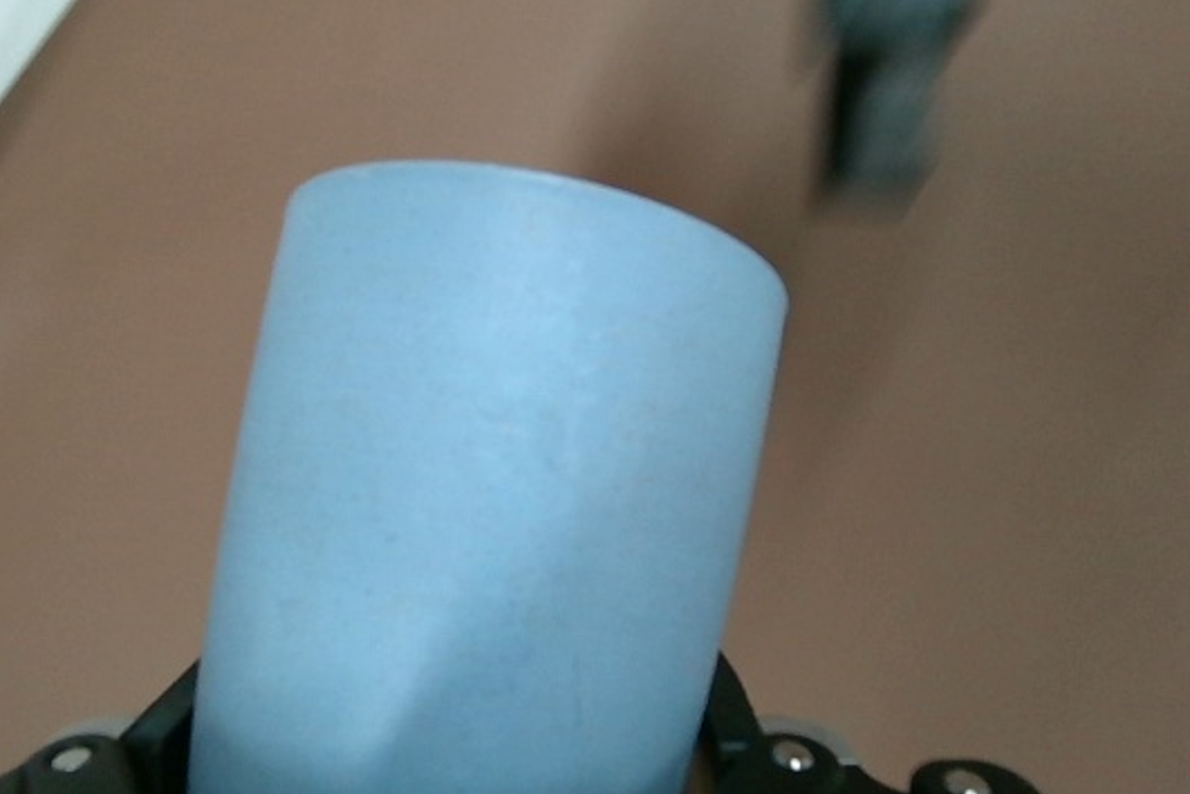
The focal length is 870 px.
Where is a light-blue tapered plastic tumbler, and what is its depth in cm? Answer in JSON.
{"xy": [509, 389], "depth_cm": 10.2}
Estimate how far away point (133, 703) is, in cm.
47.1
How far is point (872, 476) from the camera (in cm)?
46.7
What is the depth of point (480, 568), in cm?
10.1
